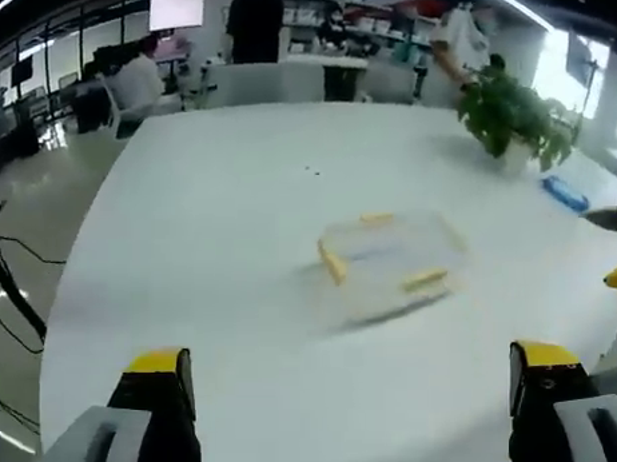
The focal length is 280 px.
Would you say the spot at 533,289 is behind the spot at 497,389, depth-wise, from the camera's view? yes
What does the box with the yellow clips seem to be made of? It seems to be made of clear plastic.
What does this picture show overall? A white tabletop in a busy indoor workspace, seen between two gripper jaws, with a clear box, a leafy plant and a blue item on it and people in the background.
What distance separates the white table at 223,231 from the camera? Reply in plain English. The white table at 223,231 sits 43.0 cm from the camera.
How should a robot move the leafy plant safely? Hold the pot, not the leaves.
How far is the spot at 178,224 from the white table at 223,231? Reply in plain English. distance from the spot at 178,224 to the white table at 223,231 is roughly 8.5 cm
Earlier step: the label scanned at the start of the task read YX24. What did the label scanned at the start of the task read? YX24
